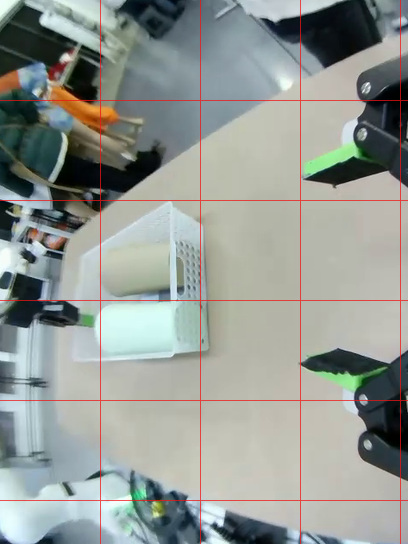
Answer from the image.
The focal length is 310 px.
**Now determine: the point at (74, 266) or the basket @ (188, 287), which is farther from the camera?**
The point at (74, 266)

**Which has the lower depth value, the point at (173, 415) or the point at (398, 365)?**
The point at (398, 365)

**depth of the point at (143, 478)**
0.659 meters

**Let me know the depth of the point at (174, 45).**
2.824 meters

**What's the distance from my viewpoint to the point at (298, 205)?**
0.362 meters

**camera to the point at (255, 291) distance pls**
0.385 meters

